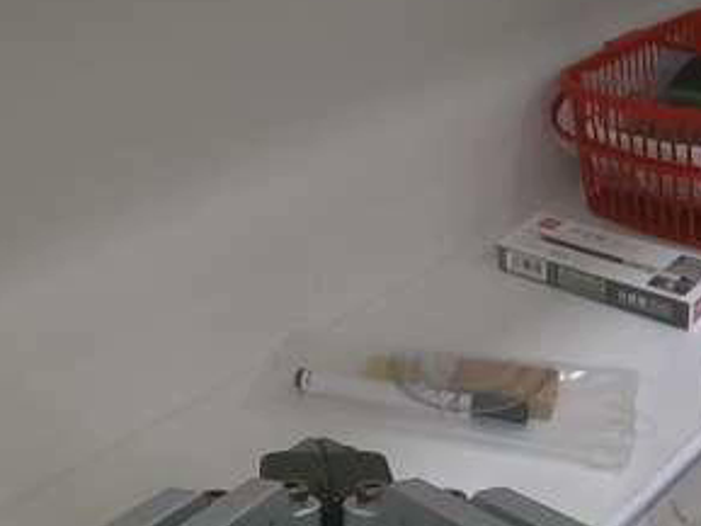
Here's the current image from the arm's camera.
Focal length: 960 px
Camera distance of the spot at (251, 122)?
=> 0.572 meters.
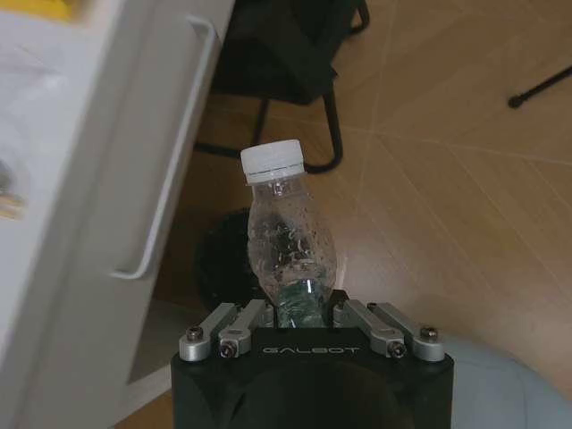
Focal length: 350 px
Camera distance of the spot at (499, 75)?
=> 1.076 meters.
